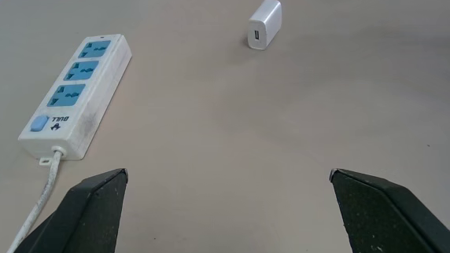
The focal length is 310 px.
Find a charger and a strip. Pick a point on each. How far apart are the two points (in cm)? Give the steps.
Charger: at (264, 24), depth ≈ 32.6 cm
Strip: at (78, 95), depth ≈ 30.3 cm
Offset in the image plane ≈ 20.3 cm
Depth offset = 32.6 − 30.3 = 2.3 cm
Total distance = √(offset in the image plane² + depth offset²) = √(20.3² + 2.3²) = 20.4 cm
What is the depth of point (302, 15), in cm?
37.6
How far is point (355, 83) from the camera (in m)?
0.293
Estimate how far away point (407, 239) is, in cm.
6.6
